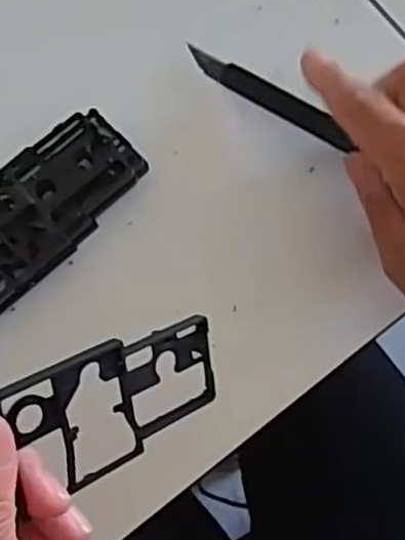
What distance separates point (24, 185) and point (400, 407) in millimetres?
322

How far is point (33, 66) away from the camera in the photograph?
1.179ft

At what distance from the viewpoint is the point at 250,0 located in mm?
368

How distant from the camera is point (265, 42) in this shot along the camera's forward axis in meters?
0.360

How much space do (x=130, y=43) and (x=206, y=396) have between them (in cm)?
18.6

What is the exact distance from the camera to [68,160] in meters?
0.331

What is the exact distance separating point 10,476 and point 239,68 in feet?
0.742

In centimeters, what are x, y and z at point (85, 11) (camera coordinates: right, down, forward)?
(-5.5, -12.2, 36.8)

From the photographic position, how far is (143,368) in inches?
9.46

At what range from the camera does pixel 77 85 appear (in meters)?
0.357

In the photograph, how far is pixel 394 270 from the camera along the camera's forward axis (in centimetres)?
29.7

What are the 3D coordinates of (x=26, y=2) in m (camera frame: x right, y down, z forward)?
(-0.084, -0.126, 0.370)

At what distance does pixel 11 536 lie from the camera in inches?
7.63

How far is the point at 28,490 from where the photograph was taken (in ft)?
0.690

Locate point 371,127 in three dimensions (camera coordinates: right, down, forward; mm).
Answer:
(65, -53, 284)
